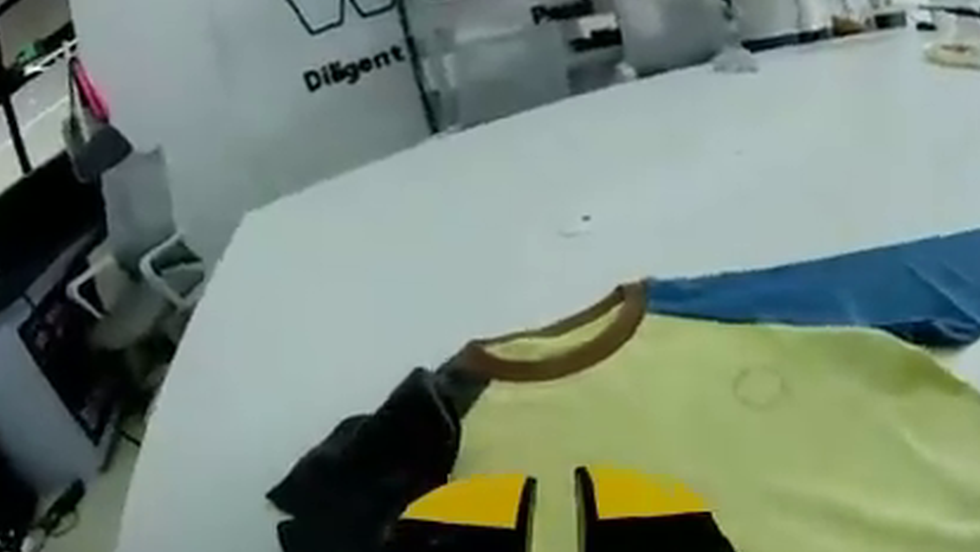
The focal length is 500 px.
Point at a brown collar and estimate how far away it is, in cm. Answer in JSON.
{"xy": [626, 304], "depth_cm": 36.4}
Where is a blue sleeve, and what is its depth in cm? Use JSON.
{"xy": [936, 292], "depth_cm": 27.9}
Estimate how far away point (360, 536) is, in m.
0.203
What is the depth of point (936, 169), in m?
0.439
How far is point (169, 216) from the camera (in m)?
1.521
